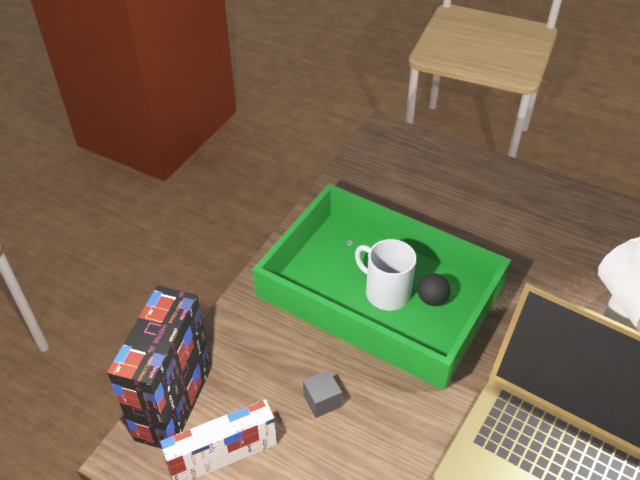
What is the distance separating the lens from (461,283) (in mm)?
1355

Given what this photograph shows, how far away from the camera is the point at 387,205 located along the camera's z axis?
1499mm

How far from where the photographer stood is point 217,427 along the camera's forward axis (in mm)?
1067

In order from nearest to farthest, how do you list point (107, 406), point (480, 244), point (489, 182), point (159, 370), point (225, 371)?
point (159, 370), point (225, 371), point (480, 244), point (489, 182), point (107, 406)

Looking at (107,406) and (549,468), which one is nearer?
(549,468)

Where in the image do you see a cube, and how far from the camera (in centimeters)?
(322,393), 114.8 centimeters

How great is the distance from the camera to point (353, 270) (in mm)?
1377

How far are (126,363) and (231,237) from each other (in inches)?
60.02

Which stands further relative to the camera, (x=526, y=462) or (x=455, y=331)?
(x=455, y=331)

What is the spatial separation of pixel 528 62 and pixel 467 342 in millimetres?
1495

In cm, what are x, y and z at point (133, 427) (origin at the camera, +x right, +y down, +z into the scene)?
(-28.3, 28.5, 110.5)

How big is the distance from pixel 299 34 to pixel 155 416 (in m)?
2.639

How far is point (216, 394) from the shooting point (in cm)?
120.0

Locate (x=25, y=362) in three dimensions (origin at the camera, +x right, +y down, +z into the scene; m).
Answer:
(-0.880, 0.366, 2.176)

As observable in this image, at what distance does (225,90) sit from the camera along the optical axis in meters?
2.855

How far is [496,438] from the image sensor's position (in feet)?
3.712

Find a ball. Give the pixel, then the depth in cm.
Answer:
[433,289], 127.9 cm

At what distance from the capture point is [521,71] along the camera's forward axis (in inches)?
94.27

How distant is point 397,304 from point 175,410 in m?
0.434
